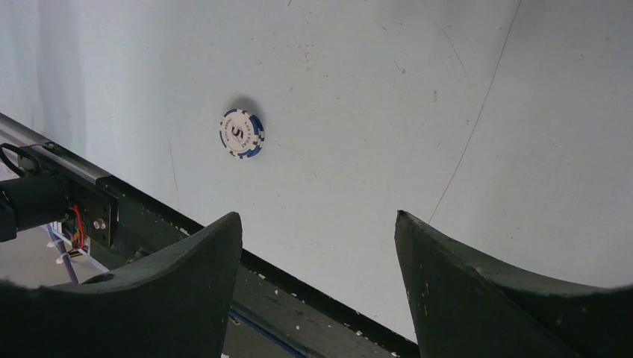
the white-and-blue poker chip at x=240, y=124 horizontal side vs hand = left
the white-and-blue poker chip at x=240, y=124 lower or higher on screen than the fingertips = higher
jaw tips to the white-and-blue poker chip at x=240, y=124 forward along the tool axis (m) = 0.126
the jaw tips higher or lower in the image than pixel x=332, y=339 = higher
